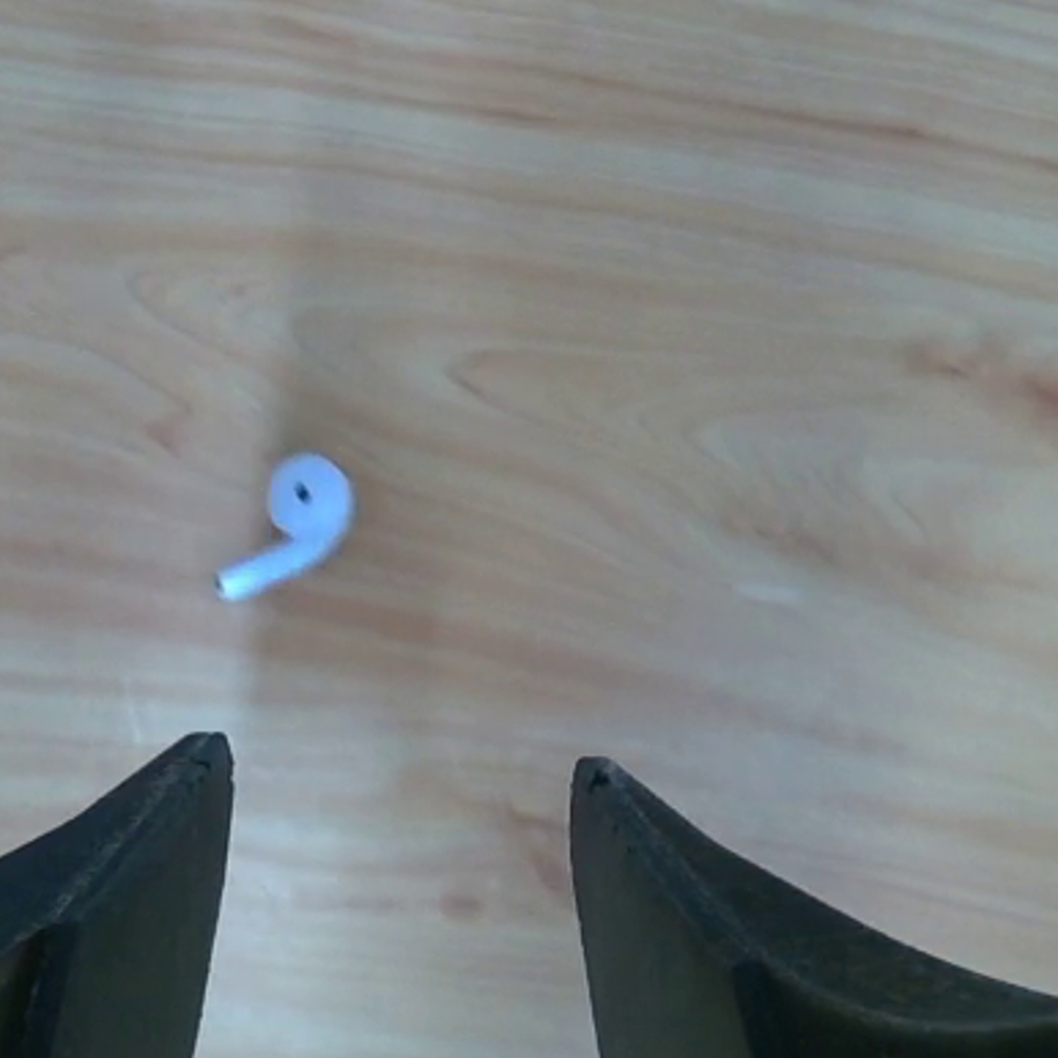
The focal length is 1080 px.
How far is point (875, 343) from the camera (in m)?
0.199
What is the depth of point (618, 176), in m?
0.196
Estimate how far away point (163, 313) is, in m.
0.202
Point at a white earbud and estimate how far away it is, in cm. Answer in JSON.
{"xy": [311, 500], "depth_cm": 20.1}
